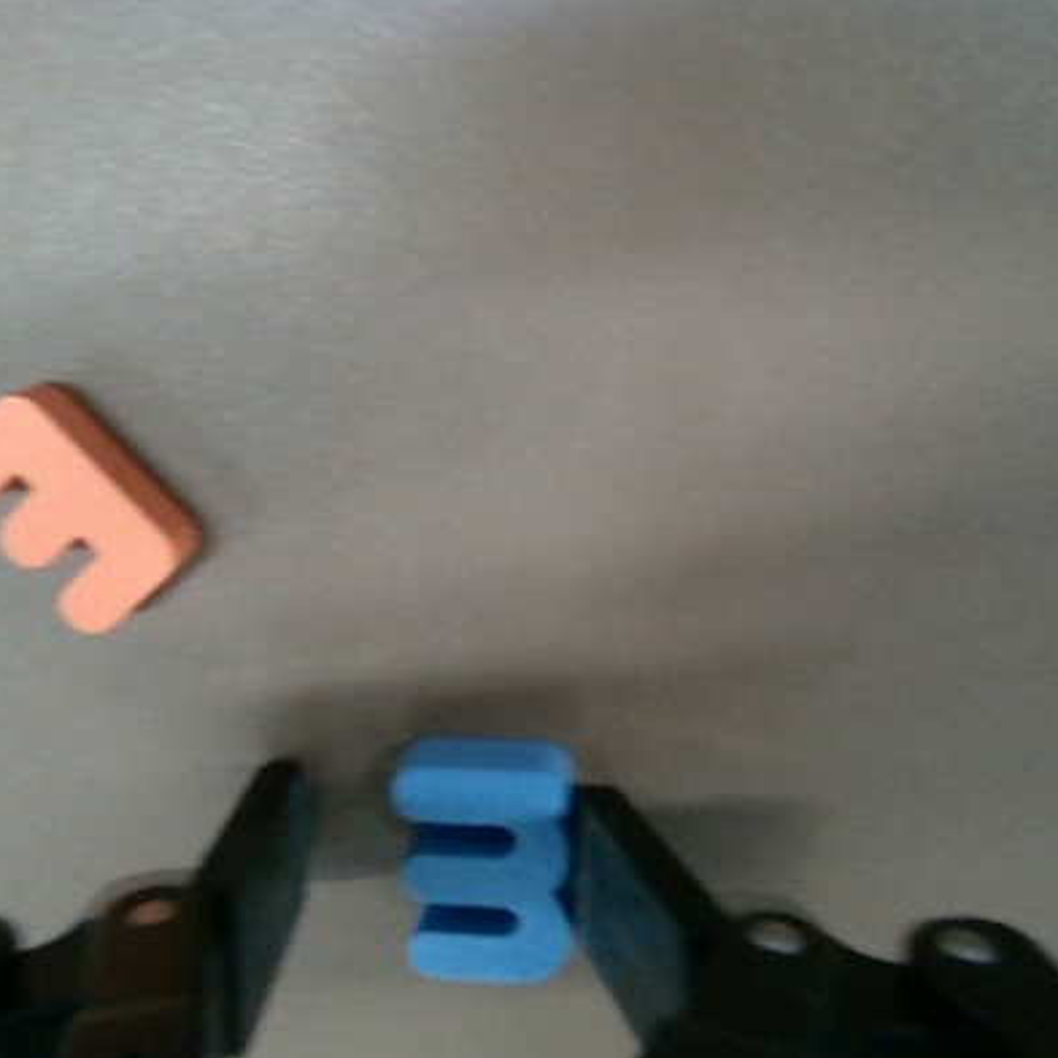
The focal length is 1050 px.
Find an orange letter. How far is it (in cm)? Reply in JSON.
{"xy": [66, 511], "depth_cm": 13.9}
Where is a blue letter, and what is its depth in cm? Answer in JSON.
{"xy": [489, 867], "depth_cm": 14.5}
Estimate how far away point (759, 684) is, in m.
0.14
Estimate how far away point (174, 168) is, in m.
0.13
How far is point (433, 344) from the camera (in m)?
0.13
